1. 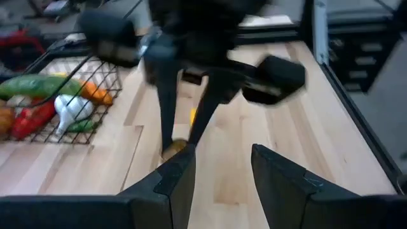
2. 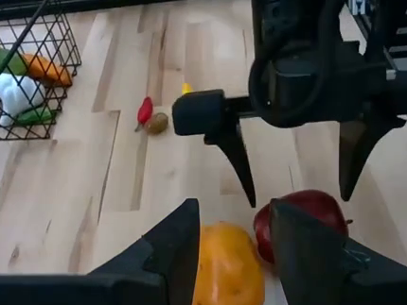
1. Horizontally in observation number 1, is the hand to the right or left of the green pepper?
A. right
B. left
A
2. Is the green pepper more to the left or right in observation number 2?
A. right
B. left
B
